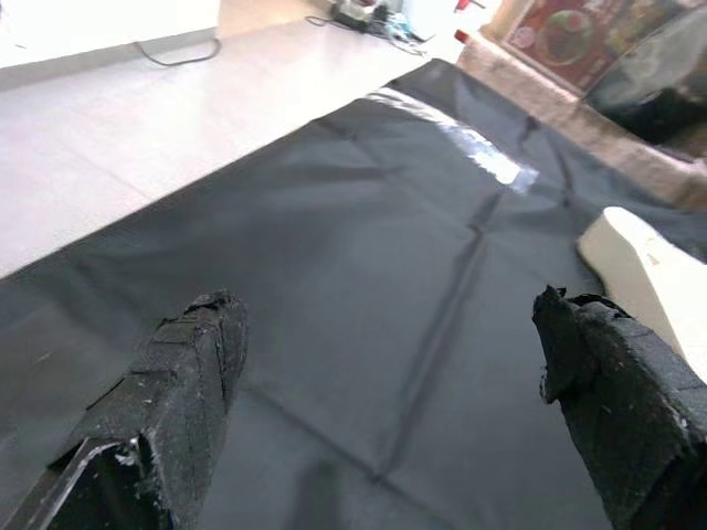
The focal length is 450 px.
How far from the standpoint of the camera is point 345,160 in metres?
0.302

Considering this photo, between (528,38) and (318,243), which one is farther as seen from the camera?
(528,38)

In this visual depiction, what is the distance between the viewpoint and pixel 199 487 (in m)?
0.075

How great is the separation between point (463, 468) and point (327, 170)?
18.7 cm

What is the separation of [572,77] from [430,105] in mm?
539

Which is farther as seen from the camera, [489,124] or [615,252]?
[489,124]

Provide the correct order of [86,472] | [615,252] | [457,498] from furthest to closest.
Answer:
1. [615,252]
2. [457,498]
3. [86,472]

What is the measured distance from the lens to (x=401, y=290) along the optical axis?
236 millimetres

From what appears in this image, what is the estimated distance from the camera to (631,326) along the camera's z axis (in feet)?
0.260

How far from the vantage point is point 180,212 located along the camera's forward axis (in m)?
0.213

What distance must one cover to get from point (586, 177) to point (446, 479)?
0.422 metres

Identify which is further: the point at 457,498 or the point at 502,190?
the point at 502,190

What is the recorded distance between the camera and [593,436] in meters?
0.079

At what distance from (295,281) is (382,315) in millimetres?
45

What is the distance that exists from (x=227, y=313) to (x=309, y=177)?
19.3 cm

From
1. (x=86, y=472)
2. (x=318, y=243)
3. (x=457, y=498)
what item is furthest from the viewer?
(x=318, y=243)

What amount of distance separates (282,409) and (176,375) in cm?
10.4

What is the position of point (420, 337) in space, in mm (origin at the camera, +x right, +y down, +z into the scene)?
(32, 36, 218)

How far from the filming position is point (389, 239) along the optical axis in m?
0.263

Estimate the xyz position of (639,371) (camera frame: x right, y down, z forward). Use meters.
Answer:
(0.043, 0.017, 0.069)

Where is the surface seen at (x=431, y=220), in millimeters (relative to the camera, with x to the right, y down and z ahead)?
(50, -28, 295)

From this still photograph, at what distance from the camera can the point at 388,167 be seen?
0.318 meters

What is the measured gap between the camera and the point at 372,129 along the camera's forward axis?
1.152ft
